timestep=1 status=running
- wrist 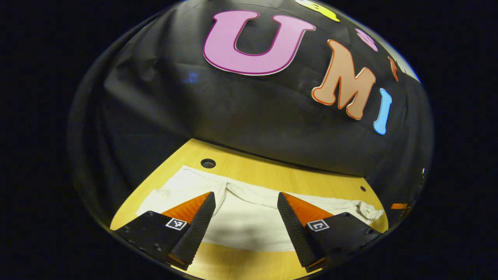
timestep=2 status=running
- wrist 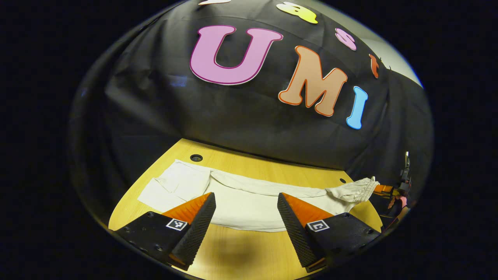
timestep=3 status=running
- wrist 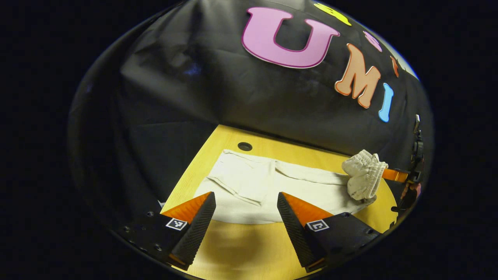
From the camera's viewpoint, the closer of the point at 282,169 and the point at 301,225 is the point at 301,225.
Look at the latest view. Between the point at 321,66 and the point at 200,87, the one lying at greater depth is the point at 200,87.
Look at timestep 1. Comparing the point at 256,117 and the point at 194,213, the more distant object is the point at 256,117.
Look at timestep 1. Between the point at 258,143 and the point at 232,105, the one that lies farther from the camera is the point at 258,143.
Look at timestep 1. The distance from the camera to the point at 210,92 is 25.8 centimetres.
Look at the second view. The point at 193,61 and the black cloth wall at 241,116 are 32.0 centimetres apart.
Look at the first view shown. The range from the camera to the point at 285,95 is 24.0 centimetres.
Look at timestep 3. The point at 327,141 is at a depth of 51.3 centimetres.
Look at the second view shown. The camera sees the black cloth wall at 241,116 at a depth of 48.1 centimetres.
